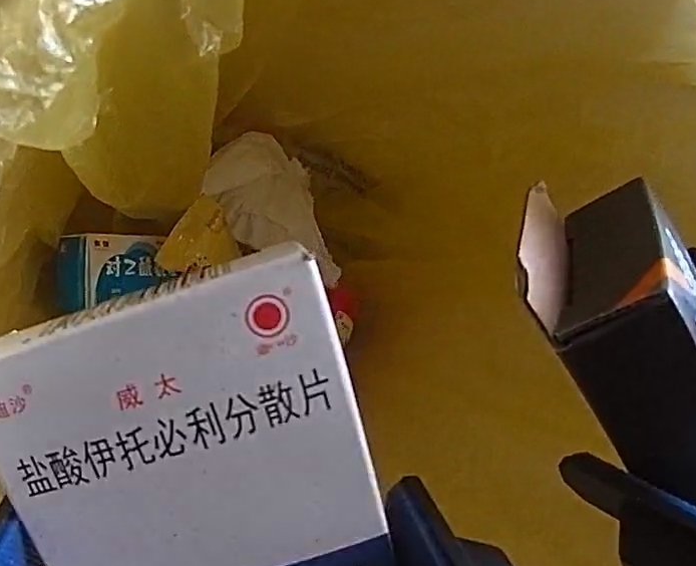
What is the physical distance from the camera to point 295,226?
308mm

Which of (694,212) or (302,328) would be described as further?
(694,212)

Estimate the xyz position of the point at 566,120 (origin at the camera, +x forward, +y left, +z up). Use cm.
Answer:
(18.5, -7.1, 5.2)

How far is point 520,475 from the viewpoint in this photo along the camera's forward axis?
245 millimetres

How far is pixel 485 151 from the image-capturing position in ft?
0.759

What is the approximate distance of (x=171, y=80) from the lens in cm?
10.7

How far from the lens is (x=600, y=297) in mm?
109

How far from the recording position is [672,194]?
169 millimetres

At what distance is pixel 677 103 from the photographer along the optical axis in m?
0.146

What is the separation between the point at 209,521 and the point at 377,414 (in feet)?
0.772

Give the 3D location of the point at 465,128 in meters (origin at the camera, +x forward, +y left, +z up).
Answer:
(0.228, -0.046, 0.058)

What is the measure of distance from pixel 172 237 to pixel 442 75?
144 mm

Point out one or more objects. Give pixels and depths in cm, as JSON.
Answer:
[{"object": "small teal box", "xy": [114, 267], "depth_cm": 26.4}, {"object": "yellow plastic bag", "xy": [475, 56], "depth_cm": 18.4}]

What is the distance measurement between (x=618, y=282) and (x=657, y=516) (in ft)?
0.155

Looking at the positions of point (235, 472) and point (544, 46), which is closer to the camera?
point (235, 472)

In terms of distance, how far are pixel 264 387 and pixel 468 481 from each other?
19.8 centimetres

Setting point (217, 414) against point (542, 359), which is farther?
point (542, 359)

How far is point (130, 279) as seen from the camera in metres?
0.269
